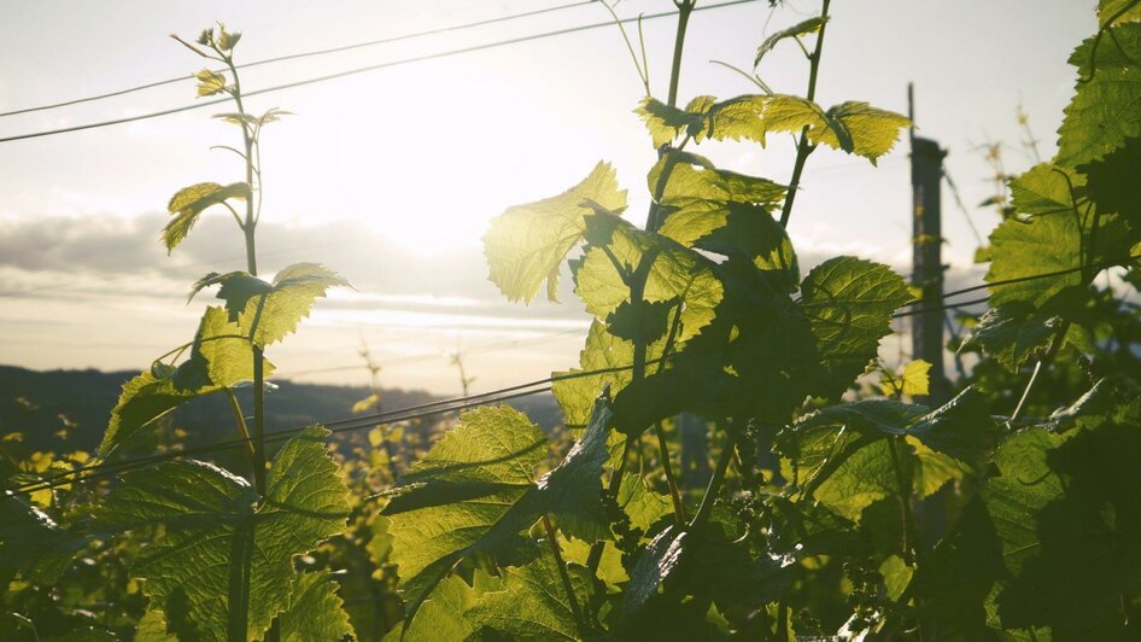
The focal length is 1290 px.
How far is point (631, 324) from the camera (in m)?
0.611
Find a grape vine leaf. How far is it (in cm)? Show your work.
Location: (491, 496)
Opposite edges: (392, 547), (607, 433)
Apparent span = √((607 - 392)² + (547 - 433)²) = 243 px
Actual span ≈ 12.0 cm
Depth = focal length · actual span / apparent span = 1290 · 12.0 / 243 = 63.7 cm
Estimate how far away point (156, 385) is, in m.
0.815
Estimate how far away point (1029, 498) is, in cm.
69.8
